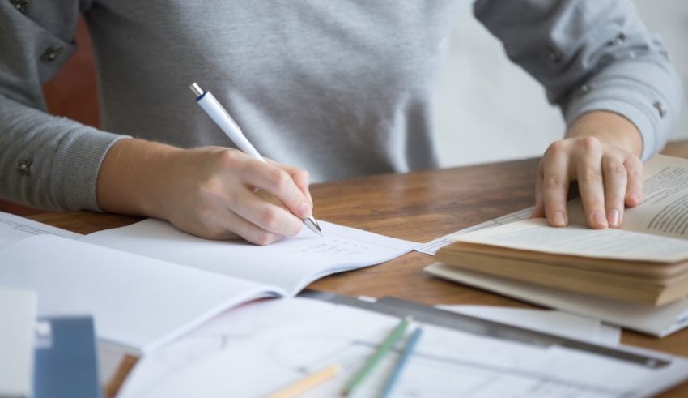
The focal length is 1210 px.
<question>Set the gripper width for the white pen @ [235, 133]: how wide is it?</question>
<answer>0.9 centimeters.</answer>
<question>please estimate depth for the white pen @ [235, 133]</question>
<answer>82.4 centimeters.</answer>
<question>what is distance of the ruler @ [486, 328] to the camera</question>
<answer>67.2 centimeters.</answer>
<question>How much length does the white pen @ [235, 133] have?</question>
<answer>13.5 centimeters.</answer>
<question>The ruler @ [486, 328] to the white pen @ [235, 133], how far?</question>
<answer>24.6 centimeters.</answer>
